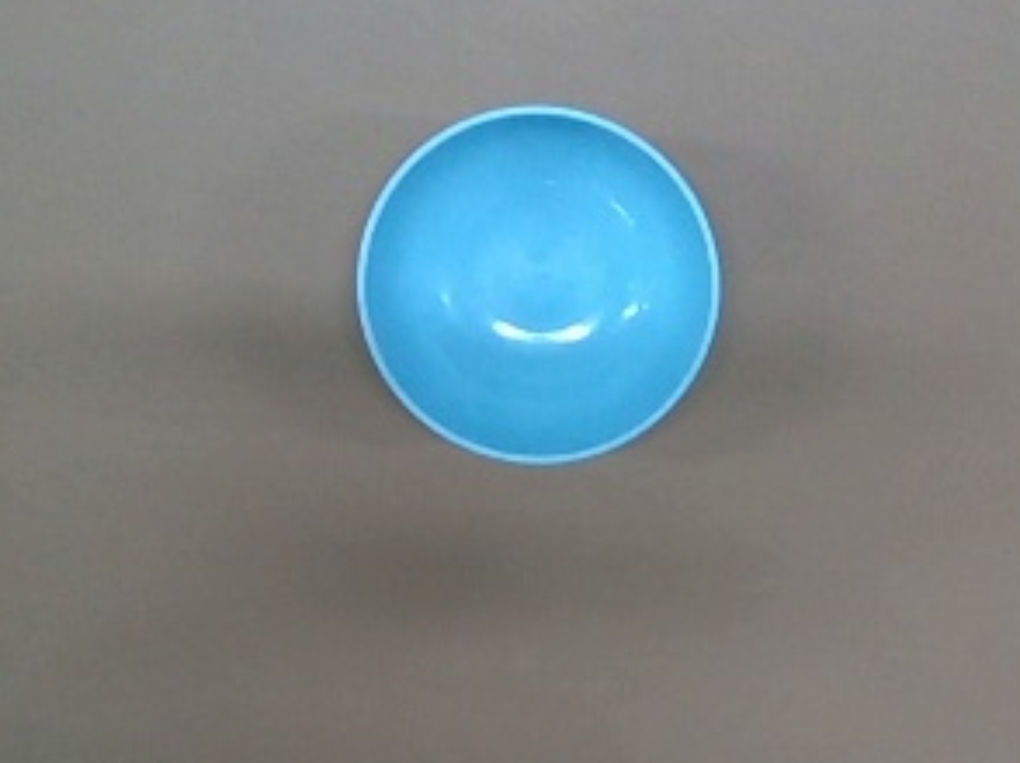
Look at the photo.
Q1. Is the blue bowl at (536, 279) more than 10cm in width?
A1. yes

